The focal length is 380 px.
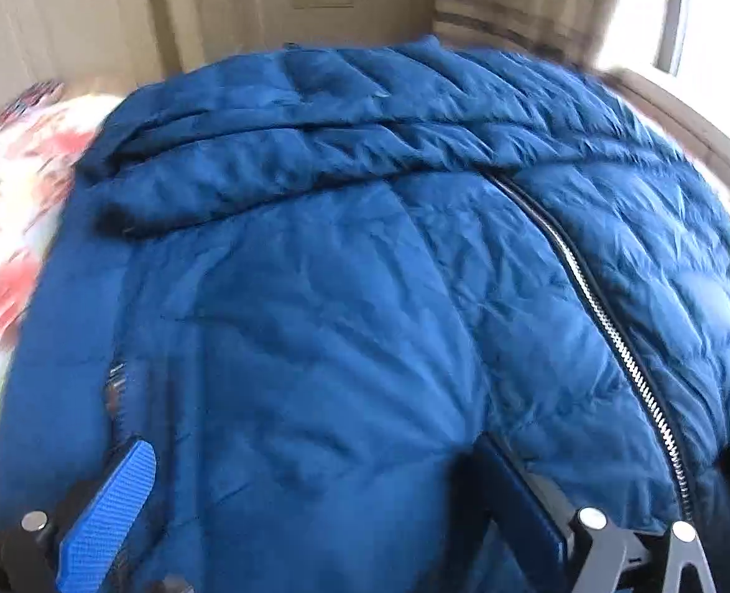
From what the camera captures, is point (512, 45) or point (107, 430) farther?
point (512, 45)

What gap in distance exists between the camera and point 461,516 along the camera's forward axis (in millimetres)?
89

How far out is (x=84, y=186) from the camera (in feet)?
0.604

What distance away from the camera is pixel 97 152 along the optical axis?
0.622 ft

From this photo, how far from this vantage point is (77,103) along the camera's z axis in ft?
1.028

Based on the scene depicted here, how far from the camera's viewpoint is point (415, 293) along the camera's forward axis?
0.134m

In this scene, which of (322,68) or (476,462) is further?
(322,68)

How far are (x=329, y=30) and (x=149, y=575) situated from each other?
1182 mm

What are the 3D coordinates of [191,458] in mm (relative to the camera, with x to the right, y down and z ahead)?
(-49, 46, 95)

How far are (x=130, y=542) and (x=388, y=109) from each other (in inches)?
9.02

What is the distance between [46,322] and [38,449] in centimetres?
5.9

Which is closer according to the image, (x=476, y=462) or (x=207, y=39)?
(x=476, y=462)

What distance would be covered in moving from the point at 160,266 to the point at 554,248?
173 mm

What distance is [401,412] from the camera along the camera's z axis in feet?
0.340

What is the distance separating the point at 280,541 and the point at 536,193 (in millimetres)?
196

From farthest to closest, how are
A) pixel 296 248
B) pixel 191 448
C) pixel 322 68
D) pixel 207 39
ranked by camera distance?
pixel 207 39 → pixel 322 68 → pixel 296 248 → pixel 191 448

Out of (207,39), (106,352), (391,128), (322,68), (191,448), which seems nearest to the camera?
(191,448)

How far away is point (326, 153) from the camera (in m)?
0.172

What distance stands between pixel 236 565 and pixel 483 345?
9.9cm

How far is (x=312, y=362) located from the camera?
11.4 centimetres

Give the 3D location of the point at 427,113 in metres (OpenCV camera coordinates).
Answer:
(0.039, -0.107, 0.205)

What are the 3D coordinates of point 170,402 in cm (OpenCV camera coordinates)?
(-6.1, 3.3, 10.6)

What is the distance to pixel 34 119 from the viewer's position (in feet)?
0.892
